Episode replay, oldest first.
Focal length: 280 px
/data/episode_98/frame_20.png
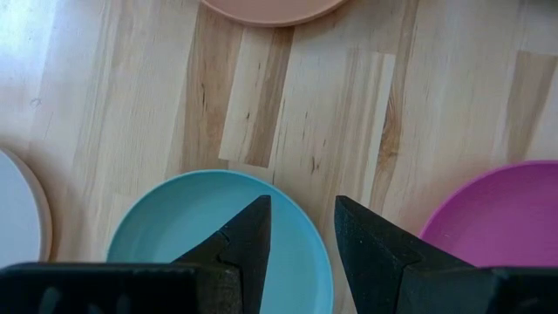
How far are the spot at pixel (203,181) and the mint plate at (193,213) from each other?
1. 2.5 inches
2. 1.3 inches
2.

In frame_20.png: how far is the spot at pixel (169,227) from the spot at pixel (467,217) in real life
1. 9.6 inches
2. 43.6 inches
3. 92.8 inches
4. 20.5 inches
1.

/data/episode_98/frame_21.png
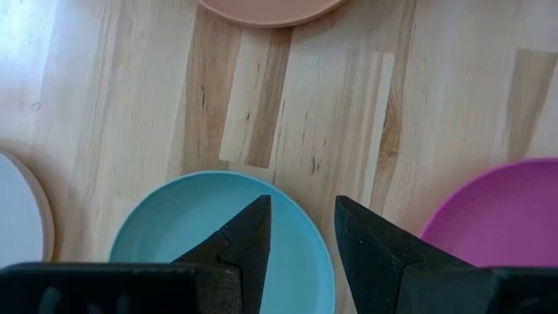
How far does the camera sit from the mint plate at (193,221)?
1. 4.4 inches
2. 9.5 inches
2.

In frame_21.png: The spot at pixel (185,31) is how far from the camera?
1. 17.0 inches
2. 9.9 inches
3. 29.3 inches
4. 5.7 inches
2.

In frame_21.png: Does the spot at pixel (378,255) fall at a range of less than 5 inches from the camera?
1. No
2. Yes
2.

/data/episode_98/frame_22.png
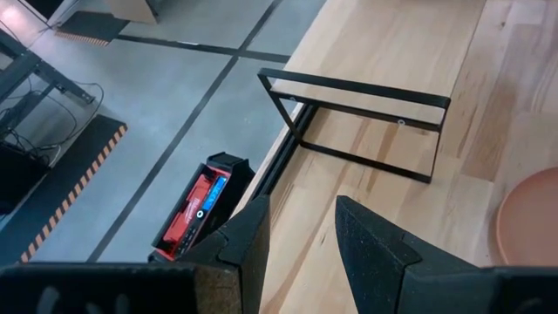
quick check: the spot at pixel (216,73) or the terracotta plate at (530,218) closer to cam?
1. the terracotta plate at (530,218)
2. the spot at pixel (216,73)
1.

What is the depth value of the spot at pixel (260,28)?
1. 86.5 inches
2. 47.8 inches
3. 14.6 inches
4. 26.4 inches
1.

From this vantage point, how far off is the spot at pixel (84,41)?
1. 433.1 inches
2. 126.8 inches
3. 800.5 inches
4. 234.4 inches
2.

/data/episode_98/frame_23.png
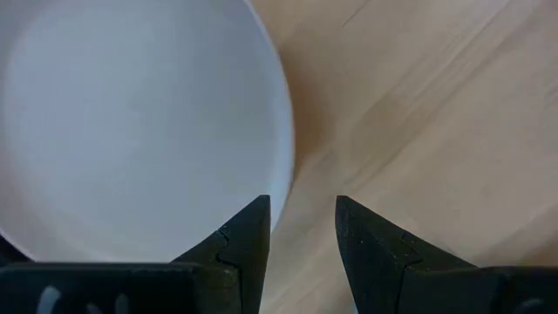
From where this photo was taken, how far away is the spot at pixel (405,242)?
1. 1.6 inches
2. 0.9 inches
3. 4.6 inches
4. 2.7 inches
4.

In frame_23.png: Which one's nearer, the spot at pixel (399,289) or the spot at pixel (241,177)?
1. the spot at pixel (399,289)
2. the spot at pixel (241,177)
1.

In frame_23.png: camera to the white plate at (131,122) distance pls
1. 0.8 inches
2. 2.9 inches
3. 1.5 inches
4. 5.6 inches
4.

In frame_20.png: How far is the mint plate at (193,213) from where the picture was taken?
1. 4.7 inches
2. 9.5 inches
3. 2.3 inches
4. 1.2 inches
2.

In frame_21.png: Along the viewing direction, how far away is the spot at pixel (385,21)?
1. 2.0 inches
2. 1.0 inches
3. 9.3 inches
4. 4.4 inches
3.

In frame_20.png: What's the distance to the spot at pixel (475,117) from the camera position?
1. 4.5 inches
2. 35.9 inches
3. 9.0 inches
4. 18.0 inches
3.

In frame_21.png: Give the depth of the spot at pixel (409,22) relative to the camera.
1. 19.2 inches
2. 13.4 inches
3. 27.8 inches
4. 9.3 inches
4.

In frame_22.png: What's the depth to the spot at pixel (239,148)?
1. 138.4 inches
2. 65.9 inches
2.

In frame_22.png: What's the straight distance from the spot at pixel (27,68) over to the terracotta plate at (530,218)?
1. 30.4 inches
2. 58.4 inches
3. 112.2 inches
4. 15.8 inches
3.

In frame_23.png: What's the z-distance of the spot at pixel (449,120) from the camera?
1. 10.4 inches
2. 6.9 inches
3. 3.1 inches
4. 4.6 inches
4.

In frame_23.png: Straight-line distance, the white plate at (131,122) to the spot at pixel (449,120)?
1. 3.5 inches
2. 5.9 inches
2.

